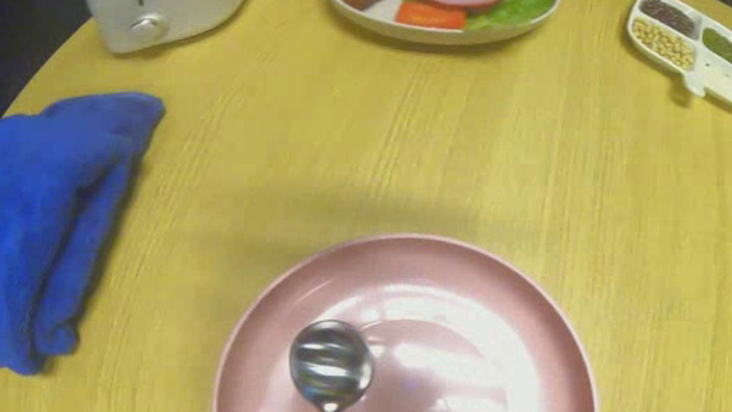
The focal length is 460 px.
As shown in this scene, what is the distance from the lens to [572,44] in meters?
0.361

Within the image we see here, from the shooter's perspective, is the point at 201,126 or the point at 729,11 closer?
the point at 201,126

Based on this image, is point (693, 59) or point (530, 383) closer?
point (530, 383)

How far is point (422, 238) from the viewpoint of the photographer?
0.786ft

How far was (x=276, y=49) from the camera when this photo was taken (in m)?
0.351

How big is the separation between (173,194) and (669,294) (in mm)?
341

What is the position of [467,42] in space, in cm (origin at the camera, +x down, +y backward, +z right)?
(-15.1, -34.0, 6.6)

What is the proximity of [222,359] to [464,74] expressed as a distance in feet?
0.889

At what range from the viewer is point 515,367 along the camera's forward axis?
22.5cm

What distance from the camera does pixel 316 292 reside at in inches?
9.56

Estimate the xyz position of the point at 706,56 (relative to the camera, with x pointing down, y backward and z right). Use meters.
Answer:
(-0.205, -0.357, 0.311)

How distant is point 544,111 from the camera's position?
31.9 cm

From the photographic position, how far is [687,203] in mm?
285

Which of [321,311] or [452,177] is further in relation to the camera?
[452,177]

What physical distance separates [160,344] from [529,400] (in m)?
0.219

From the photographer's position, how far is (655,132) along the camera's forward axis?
316 mm

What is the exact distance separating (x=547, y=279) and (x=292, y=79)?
0.245 m

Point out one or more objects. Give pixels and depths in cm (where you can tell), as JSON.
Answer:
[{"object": "divided snack dish", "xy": [694, 49], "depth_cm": 35.7}, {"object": "pink plate", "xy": [484, 294], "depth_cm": 23.9}, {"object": "blue cloth", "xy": [30, 217]}, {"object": "yellow wooden table", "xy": [289, 185], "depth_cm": 29.0}, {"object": "metal spoon", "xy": [328, 394], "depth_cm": 21.4}]
